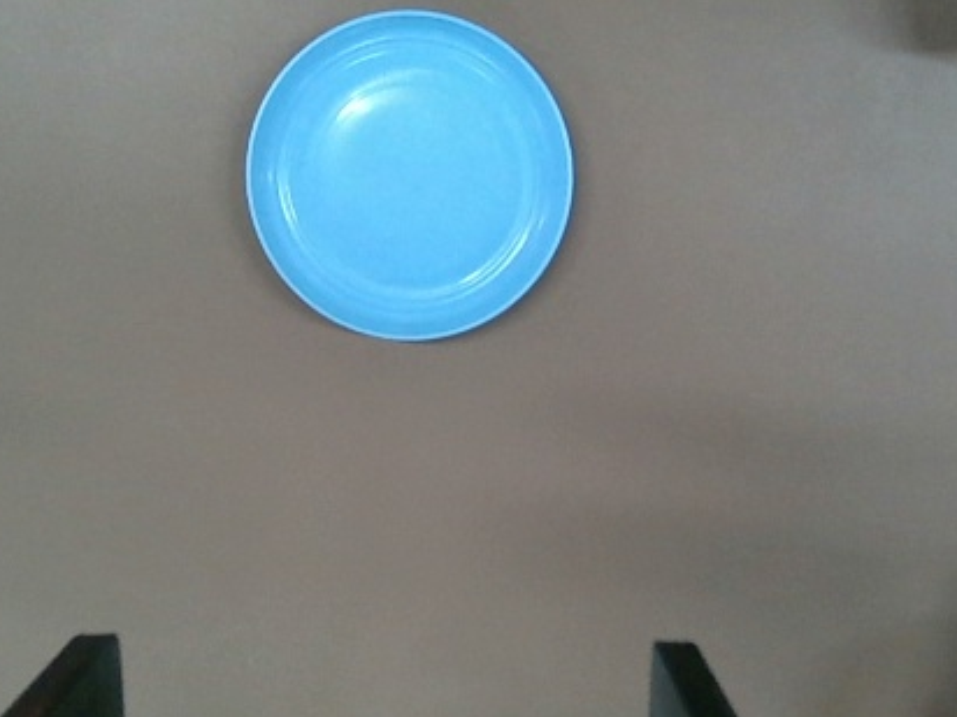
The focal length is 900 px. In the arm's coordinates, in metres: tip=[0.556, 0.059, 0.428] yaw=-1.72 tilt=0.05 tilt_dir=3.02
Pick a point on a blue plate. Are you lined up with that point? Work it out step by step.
Blue plate: at (409, 175)
Spot straight below the gripper: (429, 320)
Gap right in the picture ≈ -0.011 m
Gap up in the picture ≈ 0.091 m
Picture right, in the arm's axes = (cos(yaw), sin(yaw)) = (cos(-1.72), sin(-1.72)) = (-0.149, -0.989)
Picture up, in the arm's axes = (-sin(yaw), cos(yaw)) = (0.989, -0.149)
Move = gap right × picture right + gap up × picture up = -0.011 × (-0.149, -0.989) + 0.091 × (0.989, -0.149) = (0.092, -0.003) m
New position = tip + move = (0.556, 0.059) + (0.092, -0.003) = (0.648, 0.056) m
Length of the move = √(0.092² + (-0.003)²) = 0.092 m
Lined up (within 0.02 m)? 0.092 ≥ 0.02, so no
